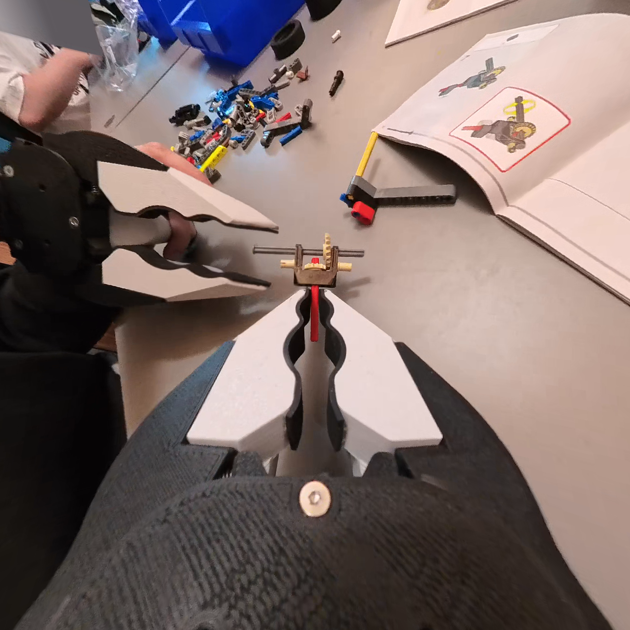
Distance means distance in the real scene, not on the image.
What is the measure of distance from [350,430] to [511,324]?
103 millimetres

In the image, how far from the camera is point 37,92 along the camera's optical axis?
712 millimetres

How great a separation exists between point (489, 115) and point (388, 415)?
0.17 m

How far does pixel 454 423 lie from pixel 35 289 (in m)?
0.37

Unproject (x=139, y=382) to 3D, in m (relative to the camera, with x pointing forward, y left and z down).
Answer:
(0.228, 0.151, 0.058)

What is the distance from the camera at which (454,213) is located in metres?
0.16

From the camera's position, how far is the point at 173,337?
23.0 cm

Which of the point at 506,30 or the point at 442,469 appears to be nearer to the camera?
the point at 442,469

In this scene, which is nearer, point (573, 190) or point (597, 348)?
point (597, 348)

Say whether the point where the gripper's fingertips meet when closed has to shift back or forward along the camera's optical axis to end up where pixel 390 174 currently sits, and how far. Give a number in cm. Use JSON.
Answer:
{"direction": "forward", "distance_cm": 3.7}

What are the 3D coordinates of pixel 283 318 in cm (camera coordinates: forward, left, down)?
(10.6, 1.3, 0.2)

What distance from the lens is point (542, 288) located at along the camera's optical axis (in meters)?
0.12

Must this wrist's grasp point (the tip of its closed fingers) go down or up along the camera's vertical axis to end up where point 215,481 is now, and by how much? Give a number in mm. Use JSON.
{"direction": "down", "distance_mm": 47}

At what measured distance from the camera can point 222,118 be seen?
1.086 feet

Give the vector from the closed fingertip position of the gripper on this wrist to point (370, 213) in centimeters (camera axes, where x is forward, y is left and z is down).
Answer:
(2.5, -3.7, -5.4)

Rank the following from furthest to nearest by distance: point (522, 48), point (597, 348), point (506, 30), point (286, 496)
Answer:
point (506, 30), point (522, 48), point (597, 348), point (286, 496)

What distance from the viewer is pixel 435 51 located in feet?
0.70

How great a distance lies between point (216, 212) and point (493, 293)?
0.15 meters

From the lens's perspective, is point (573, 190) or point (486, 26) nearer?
point (573, 190)

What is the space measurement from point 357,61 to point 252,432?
1.121 feet

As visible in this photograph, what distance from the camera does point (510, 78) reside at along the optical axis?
5.93 inches

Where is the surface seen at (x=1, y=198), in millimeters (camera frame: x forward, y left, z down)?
(154, 182, -68)

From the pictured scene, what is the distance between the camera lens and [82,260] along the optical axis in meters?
0.16

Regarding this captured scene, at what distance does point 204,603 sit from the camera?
3.8 centimetres

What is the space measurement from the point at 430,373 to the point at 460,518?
4.1cm

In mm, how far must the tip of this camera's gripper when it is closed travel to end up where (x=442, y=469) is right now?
110

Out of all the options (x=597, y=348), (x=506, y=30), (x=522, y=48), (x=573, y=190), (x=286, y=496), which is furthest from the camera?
(x=506, y=30)
